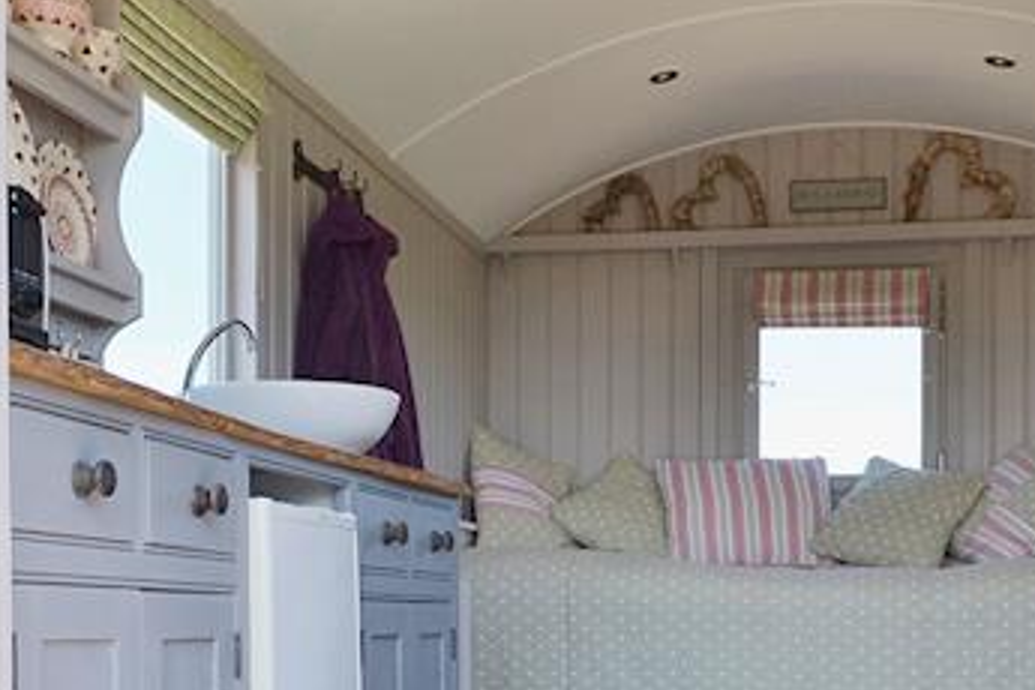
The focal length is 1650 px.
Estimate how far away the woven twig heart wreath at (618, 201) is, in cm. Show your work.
Opposite edges: (579, 218), (663, 218)
True size ≈ 32.0 cm
Size in pixels = 663 - 579 = 84 px
Distance from the camera = focal length * true size / size in pixels = 1650 * 32.0 / 84 = 628.6 cm
